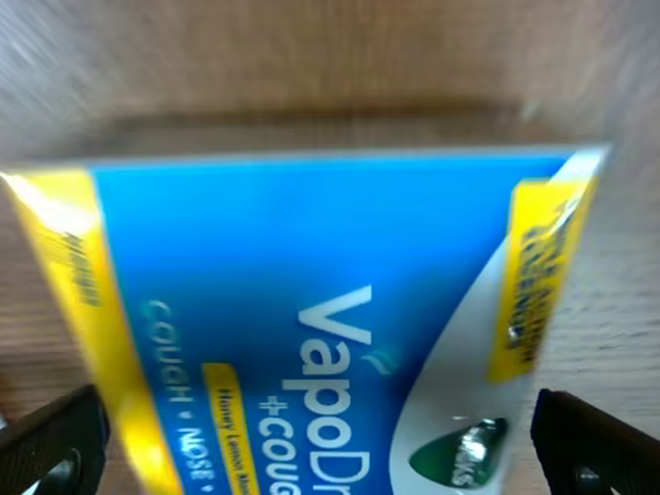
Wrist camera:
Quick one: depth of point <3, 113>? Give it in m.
About 0.081 m

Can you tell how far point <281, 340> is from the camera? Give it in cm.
About 6.9 cm

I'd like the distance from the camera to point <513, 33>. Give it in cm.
About 7.6 cm

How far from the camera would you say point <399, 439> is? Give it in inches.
About 3.1 in

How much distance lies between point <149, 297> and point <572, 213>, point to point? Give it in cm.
About 6.1 cm

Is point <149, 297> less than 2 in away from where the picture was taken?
No

